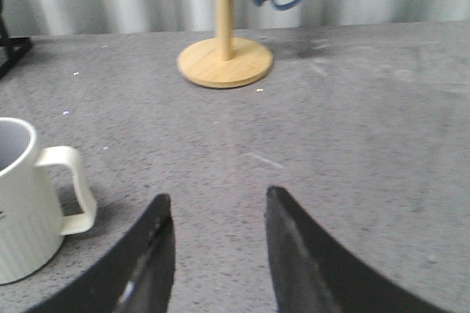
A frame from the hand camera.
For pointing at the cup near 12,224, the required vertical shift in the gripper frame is down.
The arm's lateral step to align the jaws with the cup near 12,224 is 13 centimetres to the left.
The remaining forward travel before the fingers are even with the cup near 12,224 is 12 centimetres.
